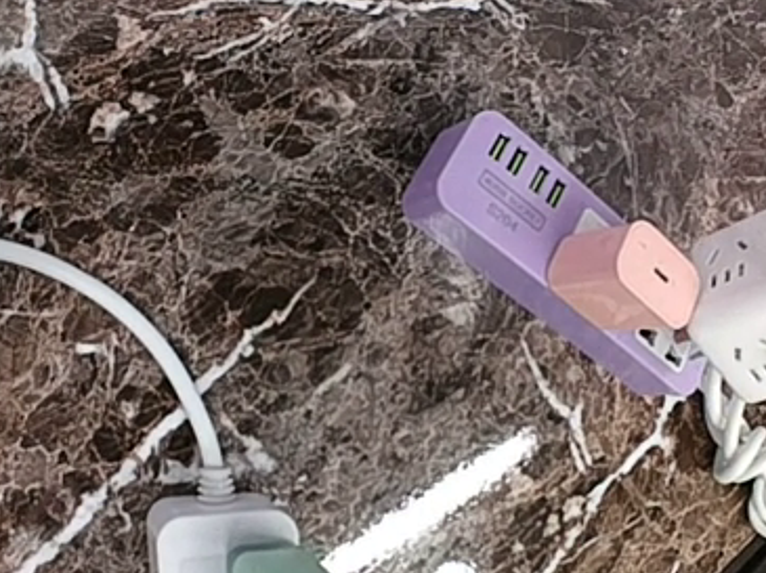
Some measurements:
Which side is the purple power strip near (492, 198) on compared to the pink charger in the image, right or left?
left
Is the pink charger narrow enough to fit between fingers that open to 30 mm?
nope
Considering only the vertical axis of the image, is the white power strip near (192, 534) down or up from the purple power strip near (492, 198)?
down
